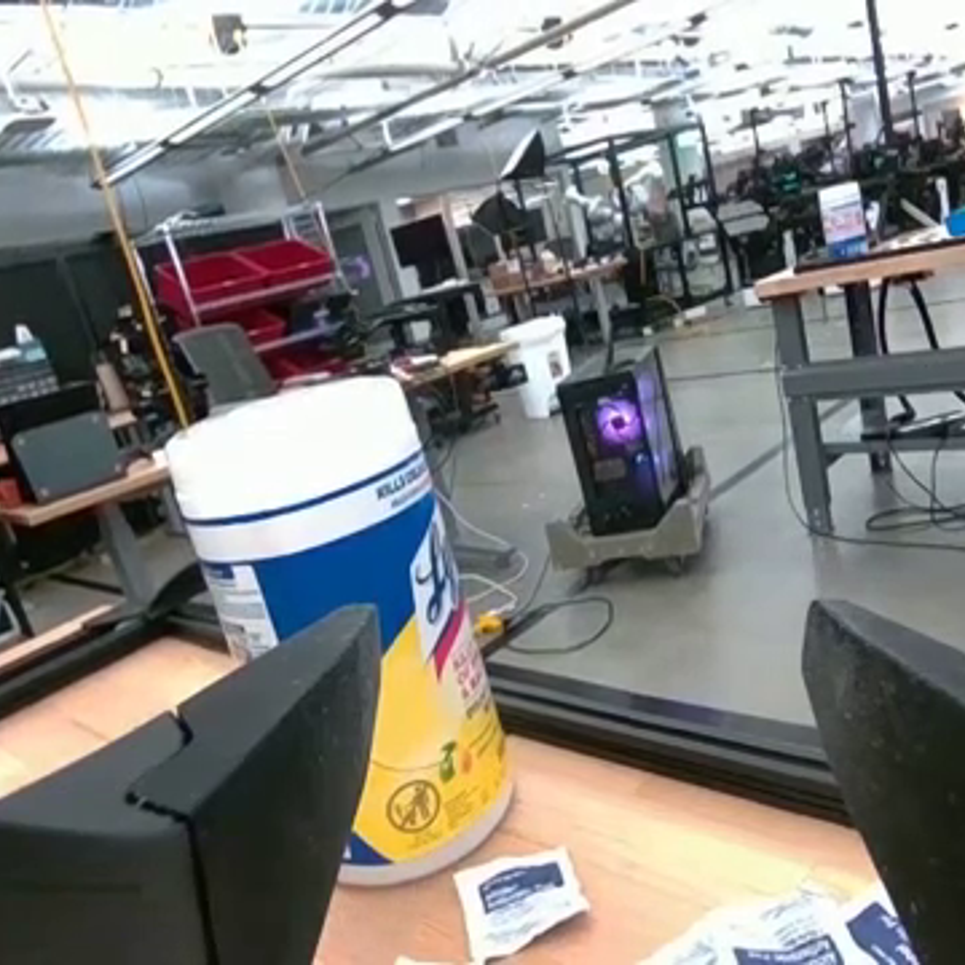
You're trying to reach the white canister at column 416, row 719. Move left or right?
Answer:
Left.
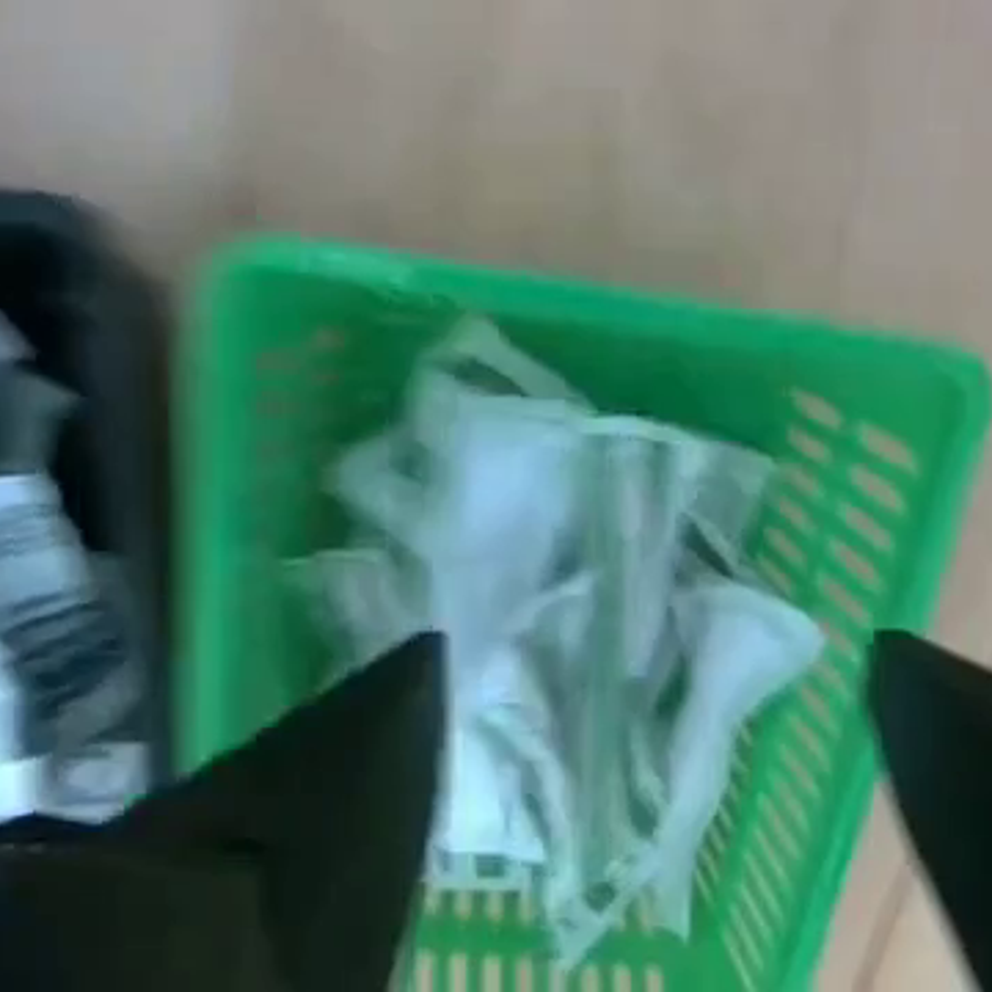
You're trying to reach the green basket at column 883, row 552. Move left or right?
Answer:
Right.
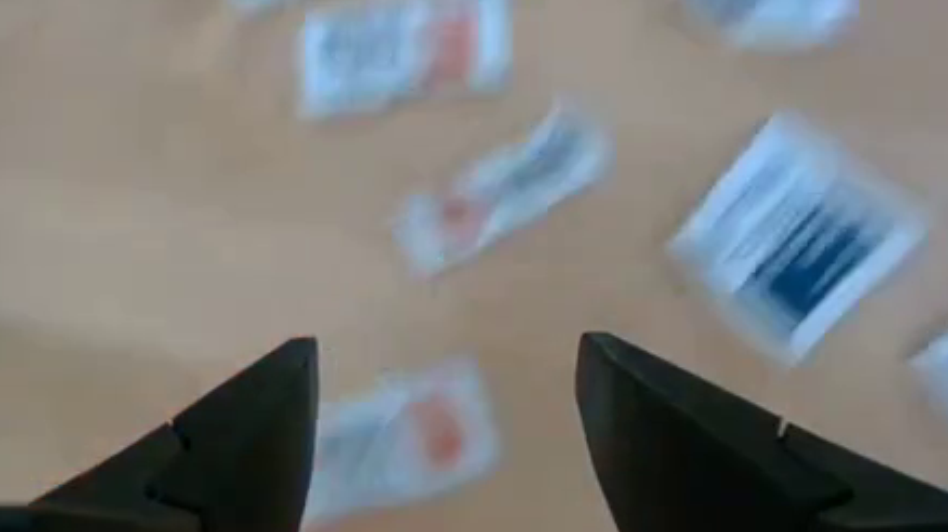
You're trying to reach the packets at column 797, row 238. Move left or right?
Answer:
Right.
